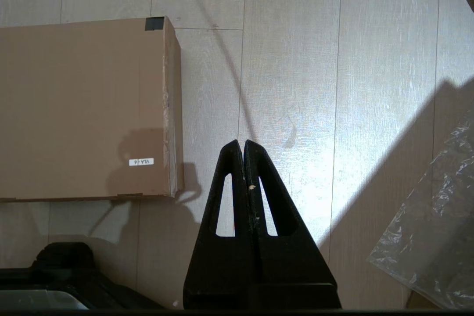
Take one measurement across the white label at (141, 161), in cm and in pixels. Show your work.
Real size ≈ 4.3 cm
Edges: (128, 163), (154, 161)
Apparent size = √((154 - 128)² + (163 - 161)²) = 26 px
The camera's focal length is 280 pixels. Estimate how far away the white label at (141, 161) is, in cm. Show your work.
Depth = focal length · real size / apparent size = 280 · 4.3 / 26 = 46.3 cm
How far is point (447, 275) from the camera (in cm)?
55.1
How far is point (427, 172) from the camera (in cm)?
56.3
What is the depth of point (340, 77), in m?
0.590
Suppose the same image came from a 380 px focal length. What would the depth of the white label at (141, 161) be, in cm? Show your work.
Depth = focal length · real size / apparent size = 380 · 4.3 / 26 = 62.8 cm
